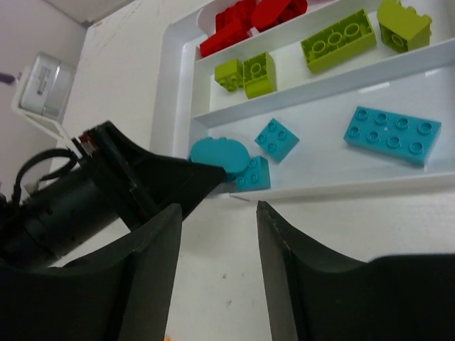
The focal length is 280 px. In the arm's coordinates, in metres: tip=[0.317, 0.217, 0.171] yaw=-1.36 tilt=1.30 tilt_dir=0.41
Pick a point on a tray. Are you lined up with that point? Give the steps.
Tray: at (411, 83)
Spot straight below the gripper: (316, 237)
Gap right in the picture: about 0.101 m
Gap up in the picture: about 0.120 m
Picture right, in the arm's axes = (cos(yaw), sin(yaw)) = (cos(-1.36), sin(-1.36)) = (0.209, -0.978)
Picture up, in the arm's axes = (-sin(yaw), cos(yaw)) = (0.978, 0.209)
Move = gap right * picture right + gap up * picture up = 0.101 * (0.209, -0.978) + 0.120 * (0.978, 0.209) = (0.138, -0.074) m
Goal = tip + move = (0.317, 0.217) + (0.138, -0.074) = (0.455, 0.143) m
Length of the move = sqrt(0.138^2 + (-0.074)^2) = 0.157 m
Lined up (within 0.02 m)? 0.157 >= 0.02, so no
